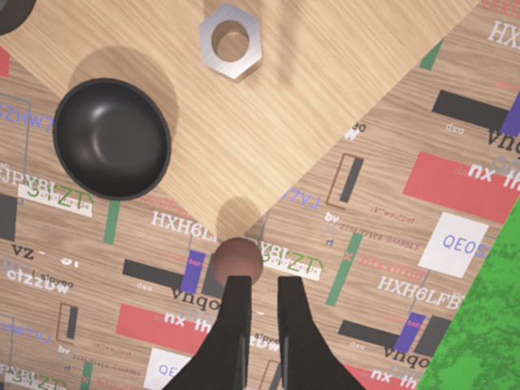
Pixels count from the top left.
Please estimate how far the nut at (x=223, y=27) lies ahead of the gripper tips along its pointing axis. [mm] 90
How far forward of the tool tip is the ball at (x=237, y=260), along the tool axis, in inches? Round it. 3
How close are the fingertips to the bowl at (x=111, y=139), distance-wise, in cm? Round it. 17
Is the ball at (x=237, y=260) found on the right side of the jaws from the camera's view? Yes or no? no
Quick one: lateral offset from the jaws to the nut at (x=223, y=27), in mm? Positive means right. -27
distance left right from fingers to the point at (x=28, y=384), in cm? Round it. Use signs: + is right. -24
